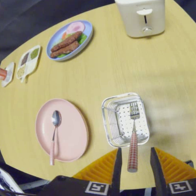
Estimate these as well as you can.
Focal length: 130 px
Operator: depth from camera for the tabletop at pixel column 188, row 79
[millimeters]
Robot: Around 264 millimeters.
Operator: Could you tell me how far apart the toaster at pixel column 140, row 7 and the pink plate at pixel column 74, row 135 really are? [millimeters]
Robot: Around 417 millimeters.
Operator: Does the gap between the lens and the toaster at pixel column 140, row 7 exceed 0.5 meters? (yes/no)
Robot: No.
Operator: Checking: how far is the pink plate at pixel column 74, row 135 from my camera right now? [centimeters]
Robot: Around 35.3 centimeters.
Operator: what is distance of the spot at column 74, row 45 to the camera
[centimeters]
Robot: Around 40.0 centimeters.
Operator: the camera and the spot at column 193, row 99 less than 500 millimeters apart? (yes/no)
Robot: Yes.
